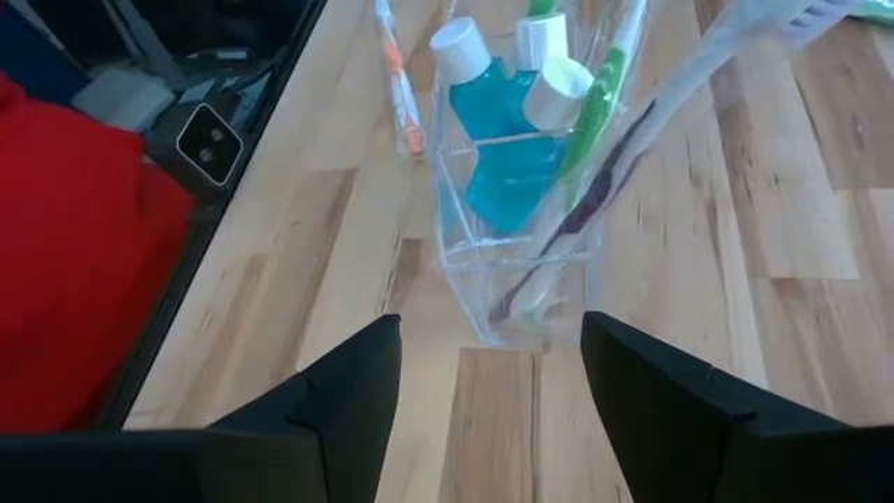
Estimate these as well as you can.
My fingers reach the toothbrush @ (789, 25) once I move 56 mm to the right, 66 mm up and 3 mm forward.
